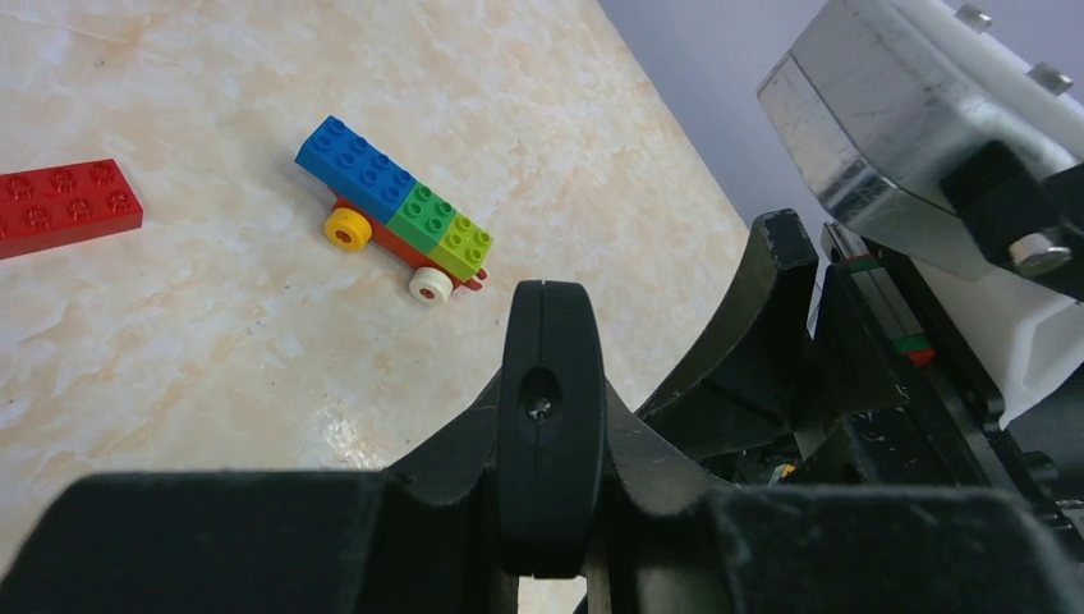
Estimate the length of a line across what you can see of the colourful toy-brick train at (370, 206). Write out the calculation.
Physical size ≈ 14.1 cm
Edge pixels: (298, 152), (479, 289)
Size in the image = √((479 - 298)² + (289 - 152)²) = 227 px
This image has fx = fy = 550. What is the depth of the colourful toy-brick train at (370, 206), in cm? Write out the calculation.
Depth = focal length · physical size / size in the image = 550 · 14.1 / 227 = 34.2 cm
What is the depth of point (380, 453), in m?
0.327
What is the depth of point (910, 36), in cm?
7.9
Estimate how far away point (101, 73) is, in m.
0.309
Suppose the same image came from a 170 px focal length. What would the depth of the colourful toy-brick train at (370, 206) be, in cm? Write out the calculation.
Depth = focal length · physical size / size in the image = 170 · 14.1 / 227 = 10.6 cm
